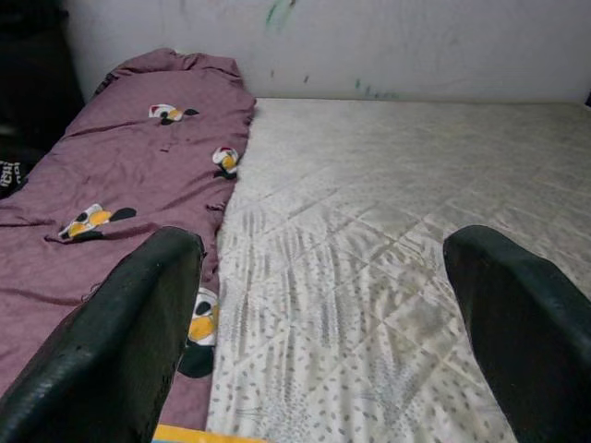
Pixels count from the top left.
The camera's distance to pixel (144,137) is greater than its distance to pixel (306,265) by 11.9 in.
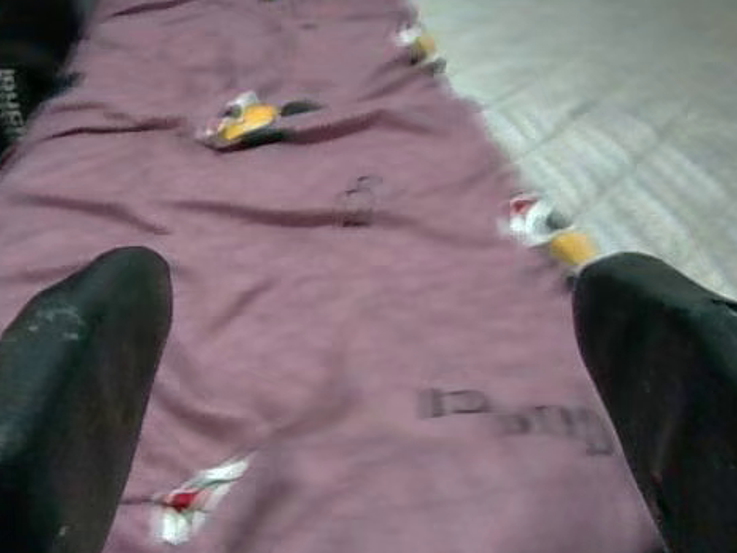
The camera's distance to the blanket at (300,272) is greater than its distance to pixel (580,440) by 5.2 in.
